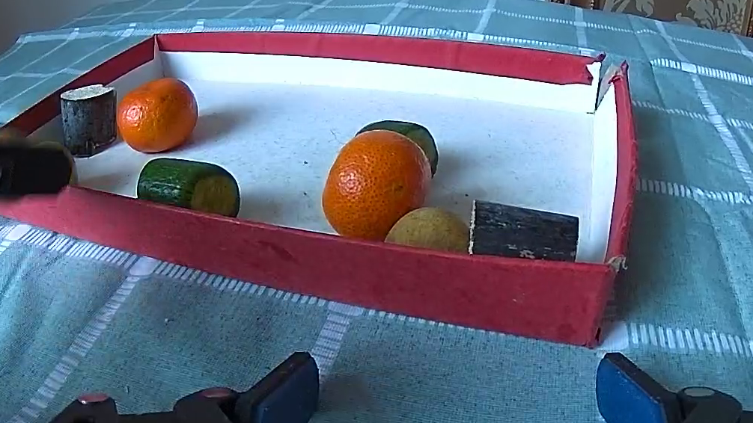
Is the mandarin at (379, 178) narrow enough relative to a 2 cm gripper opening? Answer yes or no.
No

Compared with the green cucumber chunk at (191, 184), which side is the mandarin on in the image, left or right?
Right

